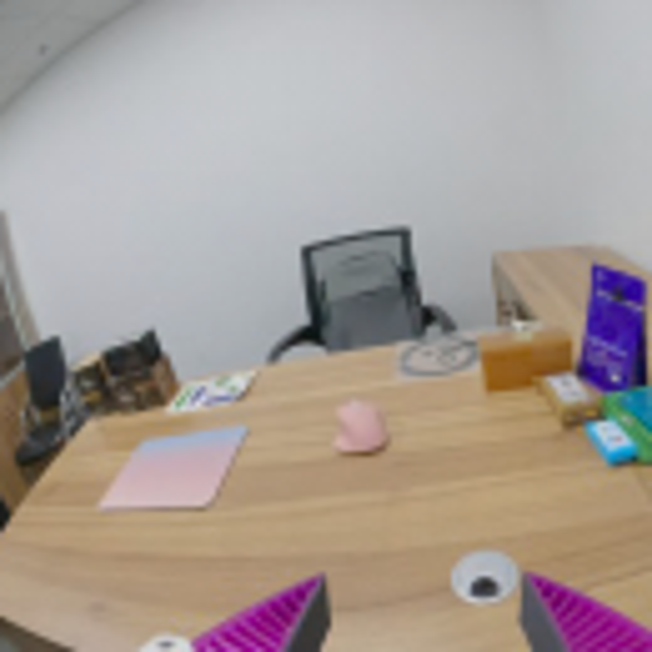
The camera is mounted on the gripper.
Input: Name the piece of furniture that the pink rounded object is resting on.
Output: The wooden desk
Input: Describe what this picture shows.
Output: A gripper with magenta ridged jaws faces a wooden desk holding a pink rounded object, a pink and blue mat, and several boxes and packages, with a black mesh office chair behind it against a pale wall.
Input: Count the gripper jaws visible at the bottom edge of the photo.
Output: Two
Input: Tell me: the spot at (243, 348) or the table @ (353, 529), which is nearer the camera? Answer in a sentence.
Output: The nearer to the camera, of the spot at (243, 348) and the table @ (353, 529), is the table @ (353, 529).
